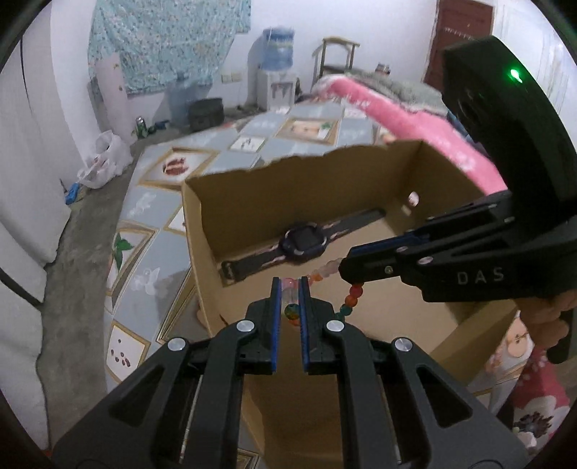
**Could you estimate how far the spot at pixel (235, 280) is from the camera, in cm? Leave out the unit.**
22.8

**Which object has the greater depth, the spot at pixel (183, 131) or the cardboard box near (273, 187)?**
spot at pixel (183, 131)

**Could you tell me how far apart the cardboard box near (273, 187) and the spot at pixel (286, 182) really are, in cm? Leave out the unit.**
1.3

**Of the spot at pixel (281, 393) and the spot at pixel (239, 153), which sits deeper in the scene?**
spot at pixel (239, 153)

